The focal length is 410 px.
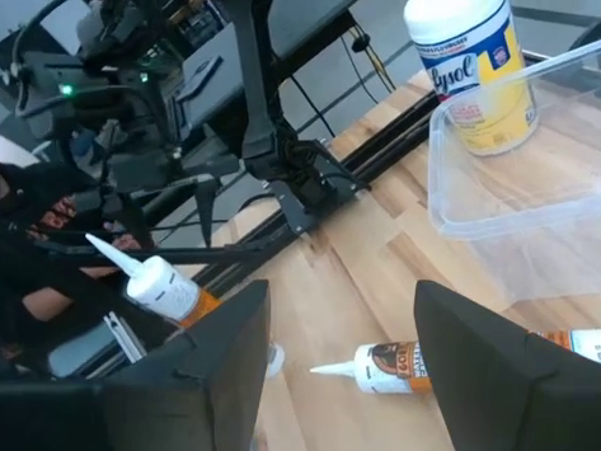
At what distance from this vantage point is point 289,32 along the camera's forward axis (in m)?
0.945

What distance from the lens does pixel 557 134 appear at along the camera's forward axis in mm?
498

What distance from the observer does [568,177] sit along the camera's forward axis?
1.515 ft

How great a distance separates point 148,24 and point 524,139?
45.9 centimetres

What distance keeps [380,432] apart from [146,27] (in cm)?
47.4

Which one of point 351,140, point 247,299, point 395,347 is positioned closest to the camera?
point 247,299

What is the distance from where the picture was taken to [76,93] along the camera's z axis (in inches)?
14.83

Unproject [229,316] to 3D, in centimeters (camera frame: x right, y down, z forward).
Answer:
(-1.4, 1.8, 8.1)

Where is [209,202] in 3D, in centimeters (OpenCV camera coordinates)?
(-10.2, -2.5, 46.3)

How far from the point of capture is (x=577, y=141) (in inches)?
18.99

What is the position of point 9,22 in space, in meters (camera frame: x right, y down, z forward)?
(-3.233, -2.262, 4.599)

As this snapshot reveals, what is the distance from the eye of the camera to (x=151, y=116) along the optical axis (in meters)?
0.430

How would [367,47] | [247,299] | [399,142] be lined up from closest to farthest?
[247,299], [399,142], [367,47]

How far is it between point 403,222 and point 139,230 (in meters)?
0.339

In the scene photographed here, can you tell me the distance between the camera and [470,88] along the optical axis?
47.8 centimetres

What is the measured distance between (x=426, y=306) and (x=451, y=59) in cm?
44.1

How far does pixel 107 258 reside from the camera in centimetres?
60.7

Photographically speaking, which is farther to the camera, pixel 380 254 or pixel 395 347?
pixel 380 254

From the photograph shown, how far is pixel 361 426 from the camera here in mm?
423

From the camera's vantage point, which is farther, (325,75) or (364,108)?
(325,75)

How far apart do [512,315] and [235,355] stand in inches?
16.10

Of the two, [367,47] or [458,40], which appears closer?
[458,40]

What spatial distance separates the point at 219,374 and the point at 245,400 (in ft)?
0.065
